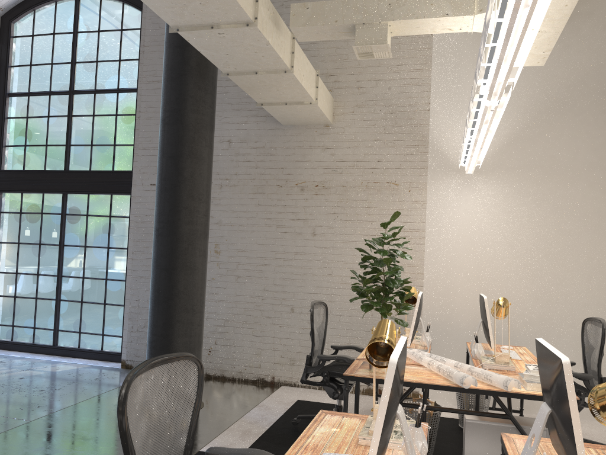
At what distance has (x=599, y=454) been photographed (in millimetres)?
2183

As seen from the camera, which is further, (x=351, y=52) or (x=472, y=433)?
(x=351, y=52)

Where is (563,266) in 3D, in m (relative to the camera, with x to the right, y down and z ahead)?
(2.64, 0.32, 5.31)

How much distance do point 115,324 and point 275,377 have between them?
2388 mm

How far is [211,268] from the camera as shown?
6285mm

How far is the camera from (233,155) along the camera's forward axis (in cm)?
628

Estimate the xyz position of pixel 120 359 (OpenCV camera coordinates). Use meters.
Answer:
(-2.37, 1.61, 6.82)

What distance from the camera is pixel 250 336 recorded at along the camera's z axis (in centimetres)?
612

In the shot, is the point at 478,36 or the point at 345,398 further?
the point at 478,36

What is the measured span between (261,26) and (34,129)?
5198mm

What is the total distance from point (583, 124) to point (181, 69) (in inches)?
159

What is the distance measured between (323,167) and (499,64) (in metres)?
3.68

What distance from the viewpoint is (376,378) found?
10.9ft

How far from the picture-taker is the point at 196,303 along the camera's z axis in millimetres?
4945

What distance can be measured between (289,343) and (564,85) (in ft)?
13.2

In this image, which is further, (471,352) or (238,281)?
(238,281)

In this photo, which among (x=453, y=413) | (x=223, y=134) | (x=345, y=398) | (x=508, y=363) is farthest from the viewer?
(x=223, y=134)

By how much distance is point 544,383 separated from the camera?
6.20 feet

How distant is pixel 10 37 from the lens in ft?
24.7

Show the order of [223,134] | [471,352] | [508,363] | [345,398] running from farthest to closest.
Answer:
[223,134]
[471,352]
[508,363]
[345,398]

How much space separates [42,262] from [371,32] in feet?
18.9

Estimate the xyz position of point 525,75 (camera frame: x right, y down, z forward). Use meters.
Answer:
(2.33, -1.68, 5.50)

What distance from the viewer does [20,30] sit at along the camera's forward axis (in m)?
7.56
